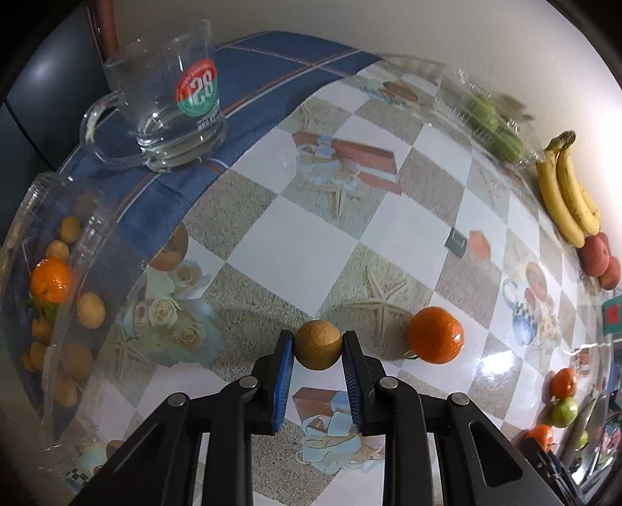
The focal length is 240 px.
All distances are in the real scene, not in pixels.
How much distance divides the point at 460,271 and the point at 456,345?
0.246ft

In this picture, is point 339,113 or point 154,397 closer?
point 154,397

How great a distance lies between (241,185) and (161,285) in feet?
0.306

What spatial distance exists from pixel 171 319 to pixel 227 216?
80 mm

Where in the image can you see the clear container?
[58, 296]

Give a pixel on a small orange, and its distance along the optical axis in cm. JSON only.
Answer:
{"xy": [435, 334], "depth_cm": 11.8}

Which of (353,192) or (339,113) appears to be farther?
(339,113)

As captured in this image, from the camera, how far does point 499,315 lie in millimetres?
162

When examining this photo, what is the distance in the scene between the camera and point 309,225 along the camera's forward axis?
162 millimetres

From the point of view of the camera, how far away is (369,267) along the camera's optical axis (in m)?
0.159

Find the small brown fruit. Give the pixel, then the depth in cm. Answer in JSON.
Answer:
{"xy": [318, 344], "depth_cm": 11.0}

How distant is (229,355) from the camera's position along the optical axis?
0.131 meters

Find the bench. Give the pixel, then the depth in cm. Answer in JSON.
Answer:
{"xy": [311, 249], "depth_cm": 15.7}

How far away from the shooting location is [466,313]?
0.159 metres

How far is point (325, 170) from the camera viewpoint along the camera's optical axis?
0.178m

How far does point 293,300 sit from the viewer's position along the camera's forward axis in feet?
0.479

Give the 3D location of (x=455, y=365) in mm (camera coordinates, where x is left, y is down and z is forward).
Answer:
(-103, 67, 145)

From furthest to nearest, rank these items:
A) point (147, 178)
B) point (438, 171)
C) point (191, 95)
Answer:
point (438, 171)
point (147, 178)
point (191, 95)

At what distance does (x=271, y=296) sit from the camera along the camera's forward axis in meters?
0.145

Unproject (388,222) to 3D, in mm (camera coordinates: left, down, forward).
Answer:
(-55, -39, 171)

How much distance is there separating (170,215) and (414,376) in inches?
8.19
